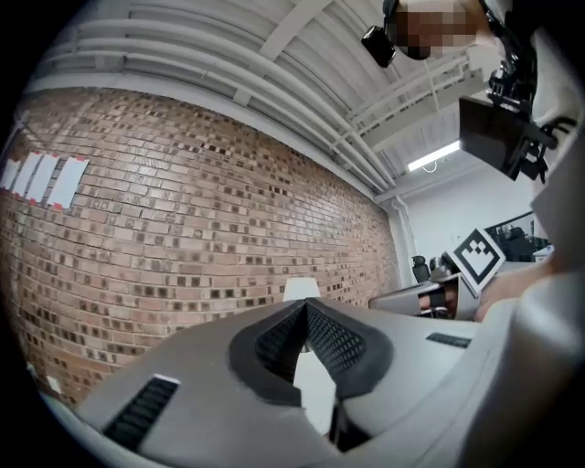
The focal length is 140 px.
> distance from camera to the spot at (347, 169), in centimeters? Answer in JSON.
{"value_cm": 197}
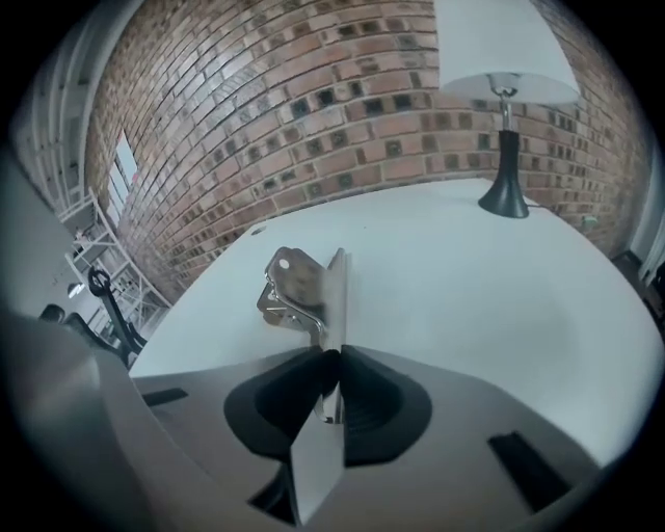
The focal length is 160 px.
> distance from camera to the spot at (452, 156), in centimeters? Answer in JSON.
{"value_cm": 31}
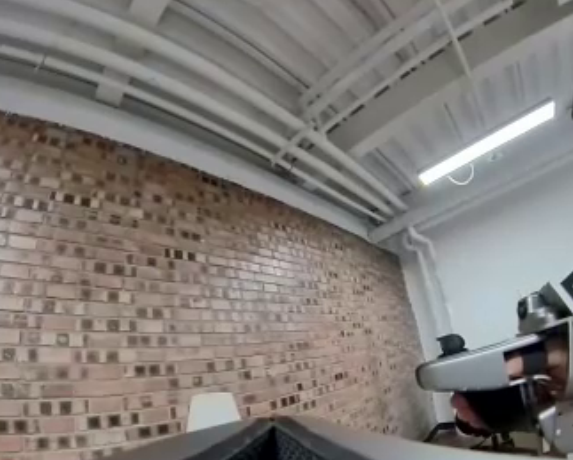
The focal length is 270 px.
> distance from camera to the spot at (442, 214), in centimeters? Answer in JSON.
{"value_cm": 244}
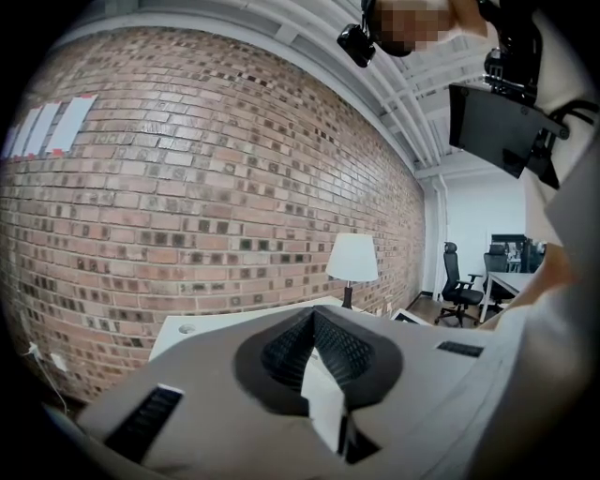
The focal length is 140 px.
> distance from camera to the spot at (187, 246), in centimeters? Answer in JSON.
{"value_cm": 42}
